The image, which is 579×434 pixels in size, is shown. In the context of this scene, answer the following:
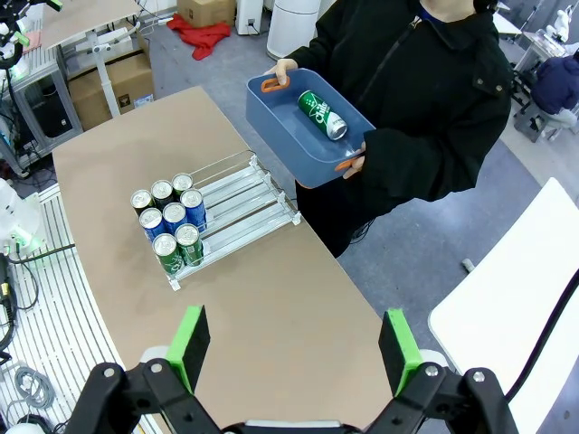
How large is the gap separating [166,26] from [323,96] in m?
2.974

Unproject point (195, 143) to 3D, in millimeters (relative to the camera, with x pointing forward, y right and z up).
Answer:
(971, -290, 258)

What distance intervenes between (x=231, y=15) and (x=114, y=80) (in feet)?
5.095

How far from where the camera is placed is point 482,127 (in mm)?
576

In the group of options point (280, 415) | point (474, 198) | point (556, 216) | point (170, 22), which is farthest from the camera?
point (170, 22)

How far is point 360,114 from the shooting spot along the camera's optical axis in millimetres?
680

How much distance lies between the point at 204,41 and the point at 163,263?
2.594 m

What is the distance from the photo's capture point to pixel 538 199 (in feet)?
3.659

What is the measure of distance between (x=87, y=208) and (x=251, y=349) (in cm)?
60.7

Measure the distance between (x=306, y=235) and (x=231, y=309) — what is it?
0.280m

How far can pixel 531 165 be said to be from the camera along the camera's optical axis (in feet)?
8.610

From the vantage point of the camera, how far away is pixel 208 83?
7.699 ft

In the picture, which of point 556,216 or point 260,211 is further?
point 556,216

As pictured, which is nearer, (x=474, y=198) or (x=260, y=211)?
(x=260, y=211)

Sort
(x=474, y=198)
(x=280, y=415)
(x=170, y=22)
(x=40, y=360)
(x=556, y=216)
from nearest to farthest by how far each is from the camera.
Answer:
(x=280, y=415) → (x=40, y=360) → (x=556, y=216) → (x=474, y=198) → (x=170, y=22)

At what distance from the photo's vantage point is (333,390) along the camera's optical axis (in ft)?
2.264

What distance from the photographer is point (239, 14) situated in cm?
253.2

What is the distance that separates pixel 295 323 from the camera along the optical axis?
0.757 m

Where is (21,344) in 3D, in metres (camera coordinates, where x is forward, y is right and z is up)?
(0.708, -0.824, -0.365)

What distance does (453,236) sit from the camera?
80.01 inches

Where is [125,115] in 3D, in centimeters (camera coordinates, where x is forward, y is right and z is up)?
(99.4, -57.0, 38.5)

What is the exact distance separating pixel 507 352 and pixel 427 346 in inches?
36.74

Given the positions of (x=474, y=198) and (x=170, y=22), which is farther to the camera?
(x=170, y=22)
